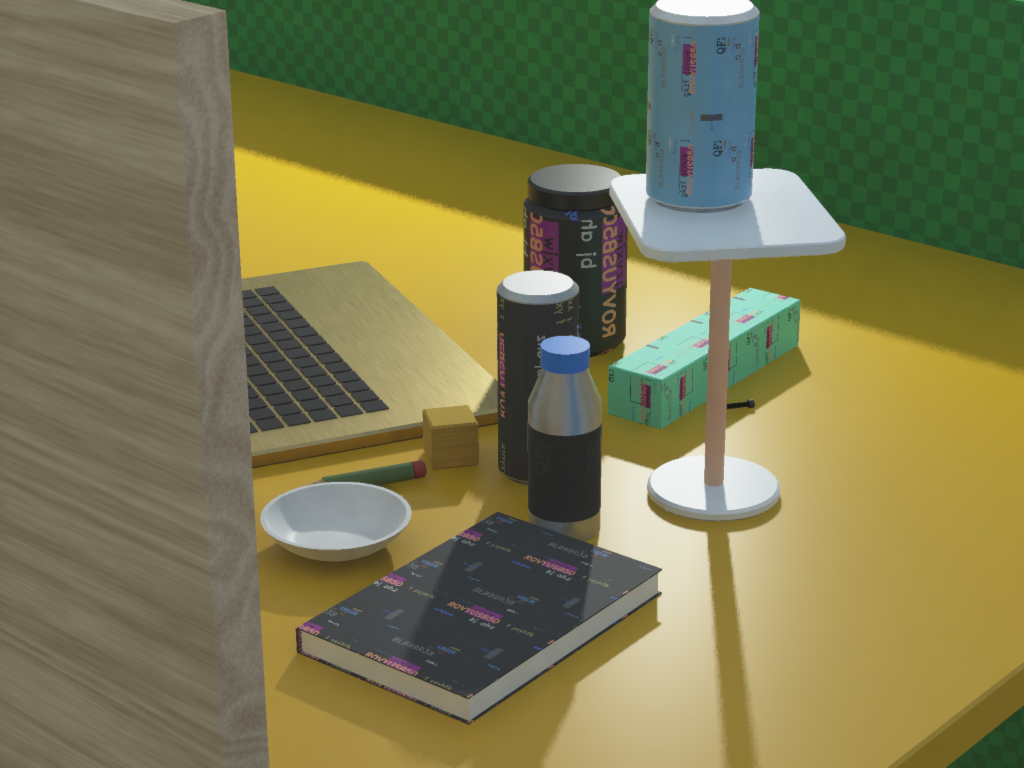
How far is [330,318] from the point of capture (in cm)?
167.6

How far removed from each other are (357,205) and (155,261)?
1311 millimetres

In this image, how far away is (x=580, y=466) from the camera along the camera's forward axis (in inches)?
52.61

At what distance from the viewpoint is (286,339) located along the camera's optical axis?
64.43 inches

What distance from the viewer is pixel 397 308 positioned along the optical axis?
1695mm

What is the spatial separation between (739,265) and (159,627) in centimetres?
115.3

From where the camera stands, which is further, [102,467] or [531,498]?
[531,498]

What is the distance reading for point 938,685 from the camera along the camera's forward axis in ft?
3.933

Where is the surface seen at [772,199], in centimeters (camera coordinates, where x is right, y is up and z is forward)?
(16.2, 11.5, 135.6)

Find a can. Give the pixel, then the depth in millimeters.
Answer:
(701, 104), 1302 millimeters

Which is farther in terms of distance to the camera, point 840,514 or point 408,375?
point 408,375

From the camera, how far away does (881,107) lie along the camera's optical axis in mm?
1849

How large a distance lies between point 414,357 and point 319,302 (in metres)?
0.138

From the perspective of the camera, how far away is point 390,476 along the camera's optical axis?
142.9cm

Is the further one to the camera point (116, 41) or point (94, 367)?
point (94, 367)

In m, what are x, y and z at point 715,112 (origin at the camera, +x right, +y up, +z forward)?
(0.122, 0.162, 1.304)

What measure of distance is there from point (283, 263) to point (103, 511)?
111.6cm

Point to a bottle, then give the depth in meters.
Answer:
(565,441), 1.327 meters

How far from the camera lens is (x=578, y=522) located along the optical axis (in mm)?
1351
